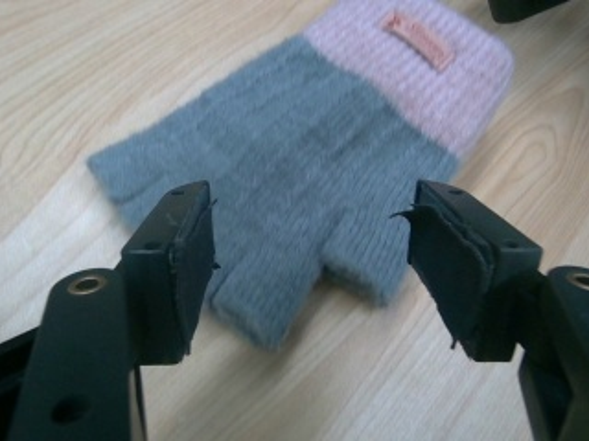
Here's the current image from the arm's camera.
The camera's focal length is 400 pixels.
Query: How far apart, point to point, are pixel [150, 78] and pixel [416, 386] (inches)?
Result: 6.7 in
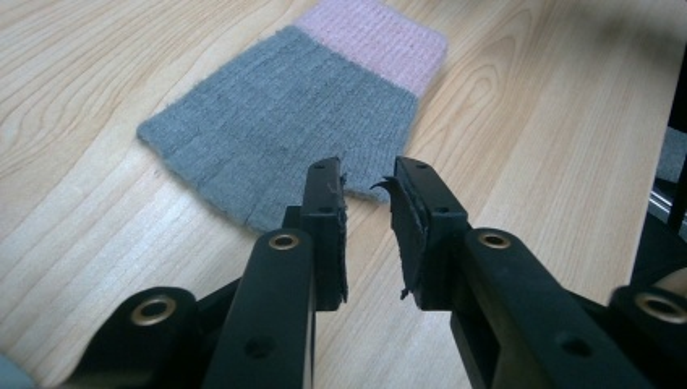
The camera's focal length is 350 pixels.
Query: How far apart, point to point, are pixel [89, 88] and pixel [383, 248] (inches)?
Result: 6.4 in
